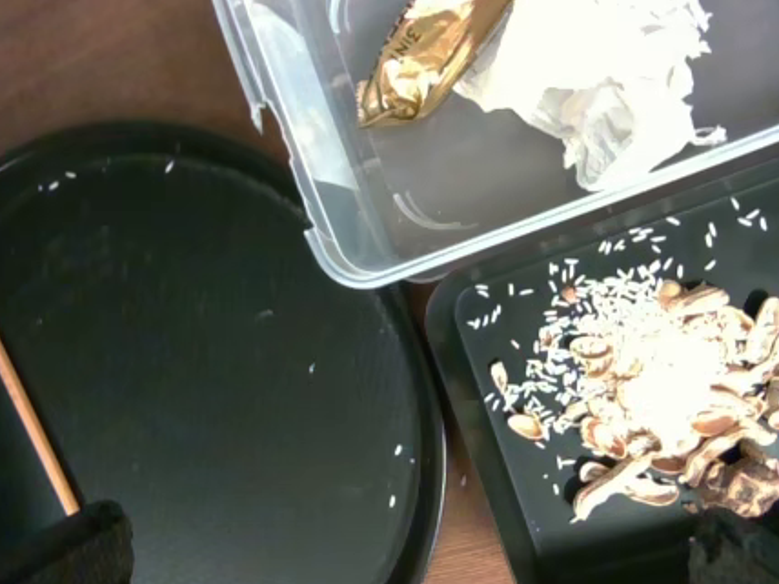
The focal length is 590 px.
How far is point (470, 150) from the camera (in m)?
0.31
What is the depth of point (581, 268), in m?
0.30
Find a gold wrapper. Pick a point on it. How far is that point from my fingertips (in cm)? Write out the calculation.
Where the fingertips would meet: pixel (406, 535), depth ≈ 9.5 cm
Gold wrapper: pixel (446, 22), depth ≈ 28.0 cm
Ahead = object depth - fingertip depth = 28.0 - 9.5 = 18.5 cm
Right of the fingertips ≈ 1.9 cm
Down from the fingertips ≈ -17.6 cm
Straight-line distance = sqrt(ahead^2 + right^2 + down^2) = sqrt(18.5^2 + 1.9^2 + (-17.6)^2) = 25.6 cm
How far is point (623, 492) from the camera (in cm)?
30.8
